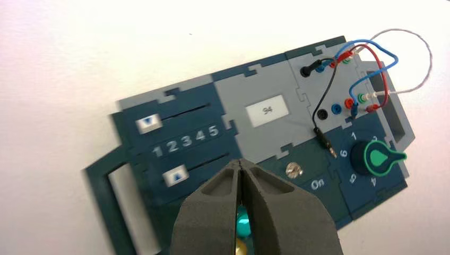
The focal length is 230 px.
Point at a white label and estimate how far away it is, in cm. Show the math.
Location: (266, 111)
Endpoints: (263, 100), (271, 120)
Apparent size = √((271 − 263)² + (120 − 100)²) = 22 px
Actual size ≈ 2.5 cm
Distance from the camera = focal length × actual size / apparent size = 230 × 2.5 / 22 = 26.1 cm
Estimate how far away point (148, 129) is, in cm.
21.9
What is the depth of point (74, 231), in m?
0.272
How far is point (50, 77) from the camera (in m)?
0.290
